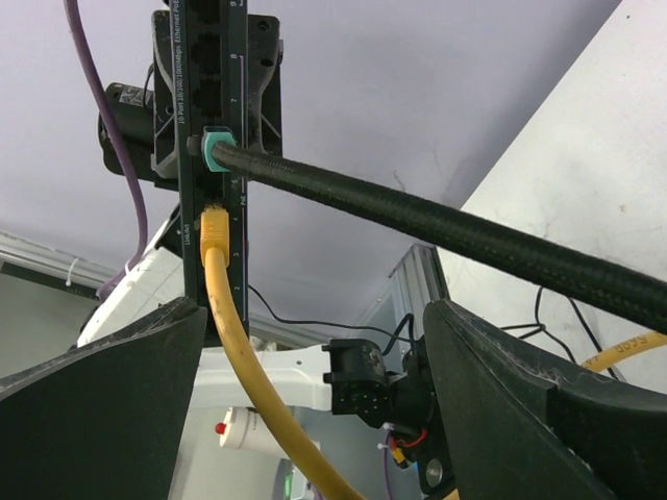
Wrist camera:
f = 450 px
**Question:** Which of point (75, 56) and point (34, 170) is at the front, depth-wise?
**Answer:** Point (75, 56) is nearer.

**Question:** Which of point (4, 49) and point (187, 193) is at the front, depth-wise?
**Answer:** Point (187, 193) is nearer.

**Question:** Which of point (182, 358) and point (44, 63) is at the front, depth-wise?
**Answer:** Point (182, 358) is nearer.

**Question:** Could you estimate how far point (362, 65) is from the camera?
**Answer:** About 0.592 m from the camera.

